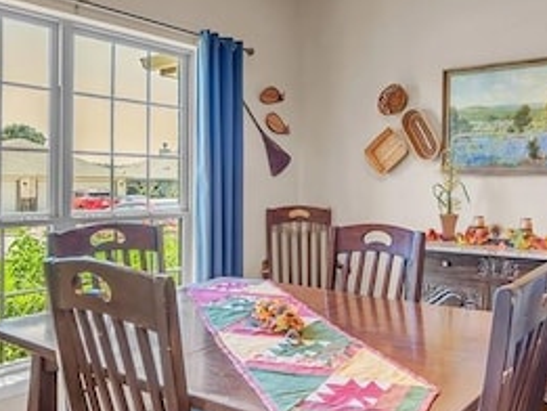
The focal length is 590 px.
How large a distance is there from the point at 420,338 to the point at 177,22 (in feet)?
8.55

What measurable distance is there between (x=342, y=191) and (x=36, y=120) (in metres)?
1.96

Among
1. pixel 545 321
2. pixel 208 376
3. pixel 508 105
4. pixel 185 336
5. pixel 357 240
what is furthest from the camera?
pixel 508 105

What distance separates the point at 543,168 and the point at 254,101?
196 cm

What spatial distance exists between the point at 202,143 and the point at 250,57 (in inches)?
30.6

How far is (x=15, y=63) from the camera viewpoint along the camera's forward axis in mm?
3100

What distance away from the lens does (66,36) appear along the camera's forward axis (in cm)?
323

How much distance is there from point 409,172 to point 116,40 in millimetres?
1914

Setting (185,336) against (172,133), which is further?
(172,133)

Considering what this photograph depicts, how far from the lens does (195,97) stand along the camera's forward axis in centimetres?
374

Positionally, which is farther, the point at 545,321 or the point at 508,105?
the point at 508,105

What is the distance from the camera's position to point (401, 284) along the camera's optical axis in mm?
2412

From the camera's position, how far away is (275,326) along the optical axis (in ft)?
6.01

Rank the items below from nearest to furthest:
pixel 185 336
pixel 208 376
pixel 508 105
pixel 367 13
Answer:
1. pixel 208 376
2. pixel 185 336
3. pixel 508 105
4. pixel 367 13

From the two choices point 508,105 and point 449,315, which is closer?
point 449,315

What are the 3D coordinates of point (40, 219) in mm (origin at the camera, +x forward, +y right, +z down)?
(3179, -1116, 62)

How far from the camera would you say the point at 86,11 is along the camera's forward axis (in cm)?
318

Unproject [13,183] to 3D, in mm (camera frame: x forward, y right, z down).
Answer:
(3108, -1213, -112)

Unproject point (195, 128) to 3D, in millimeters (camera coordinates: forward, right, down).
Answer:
(3739, -443, -474)

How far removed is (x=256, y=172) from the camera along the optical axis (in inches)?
162

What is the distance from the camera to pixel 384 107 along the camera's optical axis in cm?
385

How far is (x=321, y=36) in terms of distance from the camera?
14.0 feet

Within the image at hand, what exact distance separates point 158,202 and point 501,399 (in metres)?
2.87
